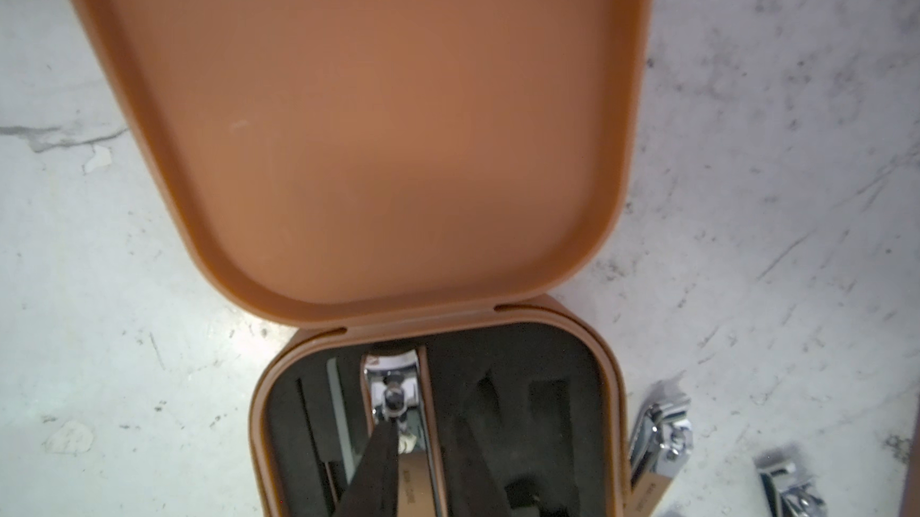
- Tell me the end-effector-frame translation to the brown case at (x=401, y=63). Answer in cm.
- You'd move 0.5cm left, 8.4cm up and 3.0cm forward.
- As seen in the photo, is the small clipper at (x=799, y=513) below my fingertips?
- Yes.
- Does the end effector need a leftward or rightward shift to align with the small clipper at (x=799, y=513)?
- Confirmed: right.
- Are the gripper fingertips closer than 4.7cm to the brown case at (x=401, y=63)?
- no
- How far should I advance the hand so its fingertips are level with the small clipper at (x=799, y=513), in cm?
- The small clipper at (x=799, y=513): 0.7cm.
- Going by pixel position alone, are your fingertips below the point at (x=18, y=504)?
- No.
